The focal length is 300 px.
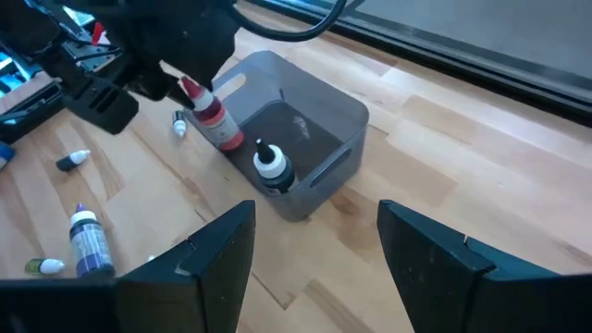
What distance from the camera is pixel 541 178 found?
0.306 m

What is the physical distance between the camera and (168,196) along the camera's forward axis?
399 mm

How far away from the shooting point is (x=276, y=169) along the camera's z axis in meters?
0.270

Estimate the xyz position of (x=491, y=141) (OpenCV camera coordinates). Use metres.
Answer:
(0.224, -0.026, 0.341)

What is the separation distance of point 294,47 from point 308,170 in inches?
10.03

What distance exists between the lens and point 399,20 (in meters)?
0.561

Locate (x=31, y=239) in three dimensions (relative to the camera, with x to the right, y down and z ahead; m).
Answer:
(-0.360, 0.102, 0.408)

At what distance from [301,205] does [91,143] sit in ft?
1.302

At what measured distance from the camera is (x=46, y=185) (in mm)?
461

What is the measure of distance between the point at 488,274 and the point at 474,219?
28.1 centimetres

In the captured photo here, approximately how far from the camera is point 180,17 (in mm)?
208

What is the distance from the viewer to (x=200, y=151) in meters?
0.431

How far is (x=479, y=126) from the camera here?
35.6cm

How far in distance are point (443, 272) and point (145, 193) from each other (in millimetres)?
415

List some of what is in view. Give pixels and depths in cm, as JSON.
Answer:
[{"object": "white-capped dark bottle", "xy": [273, 166], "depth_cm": 26.8}]

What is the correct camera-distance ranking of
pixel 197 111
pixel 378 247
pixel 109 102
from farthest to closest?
pixel 197 111 → pixel 378 247 → pixel 109 102

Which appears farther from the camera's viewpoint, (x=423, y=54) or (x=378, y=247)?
(x=423, y=54)

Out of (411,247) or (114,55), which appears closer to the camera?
(411,247)
